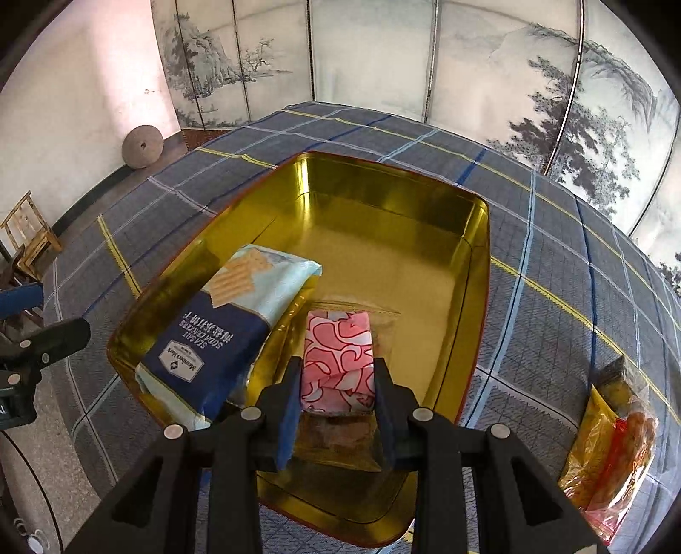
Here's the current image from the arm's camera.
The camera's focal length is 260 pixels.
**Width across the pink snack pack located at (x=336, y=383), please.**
Around 2.9 centimeters, I'd say.

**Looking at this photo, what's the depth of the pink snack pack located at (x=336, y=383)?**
I'd estimate 10.2 centimeters.

